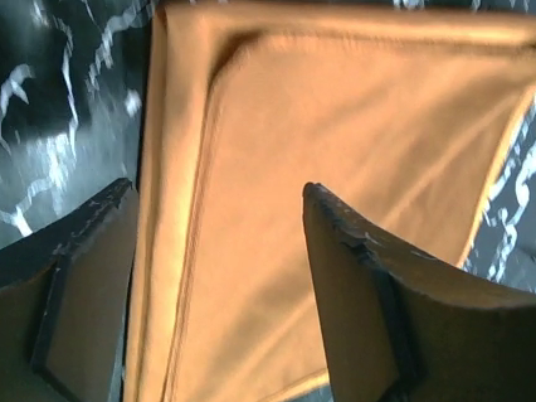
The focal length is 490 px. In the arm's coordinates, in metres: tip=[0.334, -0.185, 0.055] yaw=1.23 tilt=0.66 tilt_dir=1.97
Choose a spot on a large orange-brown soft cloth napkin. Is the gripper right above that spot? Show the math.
Large orange-brown soft cloth napkin: pixel (394, 107)
Going straight down, the gripper lands at: (177, 149)
Gap right in the picture ≈ 0.117 m
Gap up in the picture ≈ -0.009 m, ignoring height (the point only appears above the landing spot because of the viewpoint)
Picture right, in the arm's axes = (cos(yaw), sin(yaw)) = (cos(1.23), sin(1.23)) = (0.334, 0.942)
Picture up, in the arm's axes = (-sin(yaw), cos(yaw)) = (-0.942, 0.334)
Move = gap right × picture right + gap up × picture up = 0.117 × (0.334, 0.942) + (-0.009) × (-0.942, 0.334) = (0.048, 0.107) m
New position = tip + move = (0.334, -0.185) + (0.048, 0.107) = (0.382, -0.078) m
Length of the move = √(0.048² + 0.107²) = 0.117 m
Lined up (within 0.02 m)? 0.117 ≥ 0.02, so no
